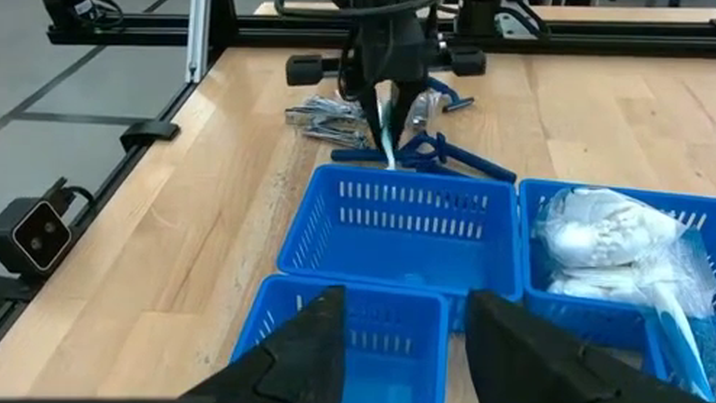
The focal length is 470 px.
**Question:** Less than 60 centimeters between the lens and point (203, 257)?
**Answer:** Yep.

**Question:** the depth at point (579, 250)? Report lengths in centimetres.
**Answer:** 28.3 centimeters.

**Question:** I need to know: is point (367, 266) over 20 centimeters from the camera?
**Answer:** Yep.

